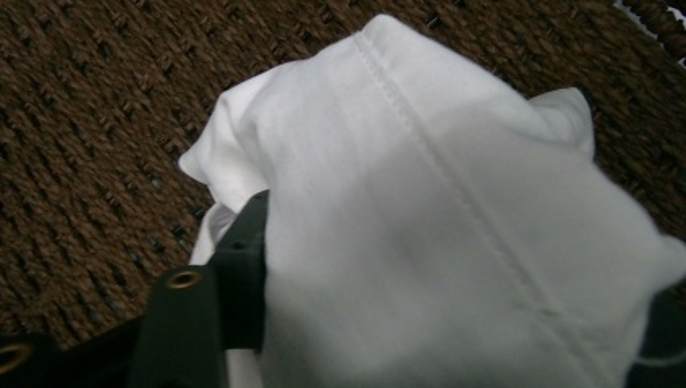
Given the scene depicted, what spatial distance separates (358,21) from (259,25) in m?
0.04

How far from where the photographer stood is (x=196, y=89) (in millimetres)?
130

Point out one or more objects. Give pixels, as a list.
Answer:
- cloth (419, 201)

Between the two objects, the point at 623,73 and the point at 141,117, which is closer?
the point at 623,73

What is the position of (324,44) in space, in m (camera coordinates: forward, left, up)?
(0.122, 0.007, 0.052)

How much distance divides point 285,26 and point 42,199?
0.395ft

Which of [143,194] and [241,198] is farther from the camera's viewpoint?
[143,194]

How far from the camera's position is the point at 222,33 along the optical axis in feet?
0.42

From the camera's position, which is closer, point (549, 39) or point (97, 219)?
point (549, 39)

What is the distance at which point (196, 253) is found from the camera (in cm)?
11.1

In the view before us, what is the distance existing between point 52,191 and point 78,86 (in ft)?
0.14

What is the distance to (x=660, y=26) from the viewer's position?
0.338 feet

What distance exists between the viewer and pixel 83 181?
0.457 ft

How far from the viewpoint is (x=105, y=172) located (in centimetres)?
13.7

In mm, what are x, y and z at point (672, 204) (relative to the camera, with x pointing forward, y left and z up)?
(104, -98, -3)

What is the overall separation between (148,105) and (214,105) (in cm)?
2.8

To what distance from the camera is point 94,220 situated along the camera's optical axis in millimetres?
139

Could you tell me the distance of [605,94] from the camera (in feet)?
0.35
